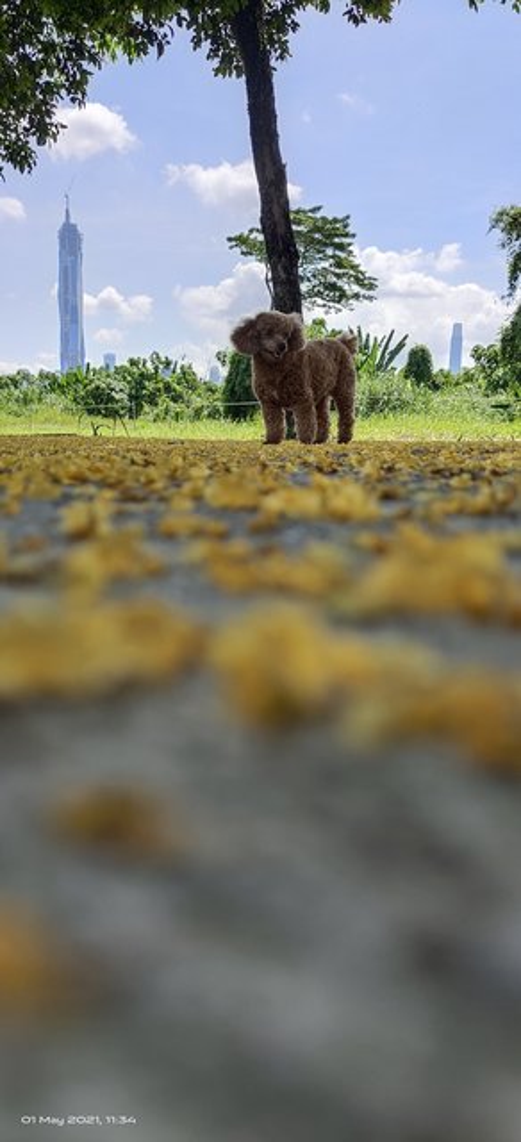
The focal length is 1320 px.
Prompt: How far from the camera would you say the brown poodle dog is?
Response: About 382 cm

